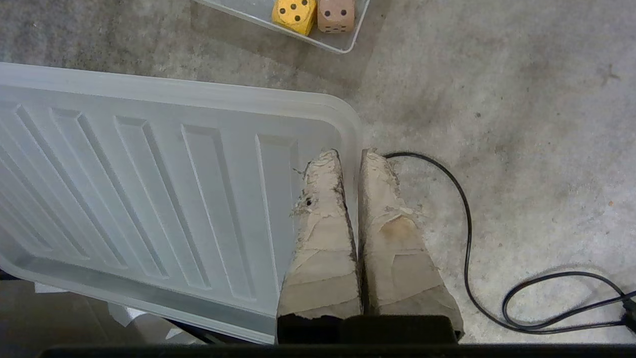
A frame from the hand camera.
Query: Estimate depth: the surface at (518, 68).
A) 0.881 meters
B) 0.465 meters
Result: B
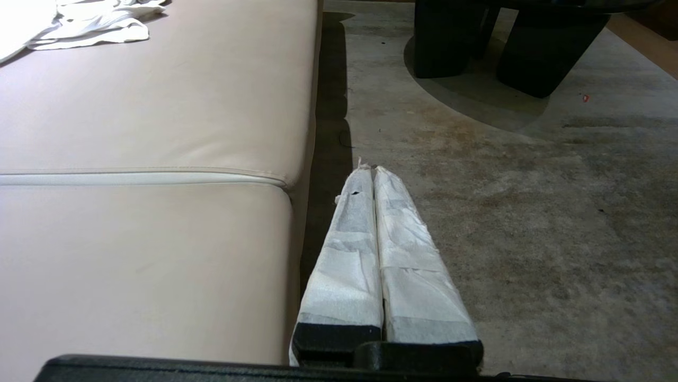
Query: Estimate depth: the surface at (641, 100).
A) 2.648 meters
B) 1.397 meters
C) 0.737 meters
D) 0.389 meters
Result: B
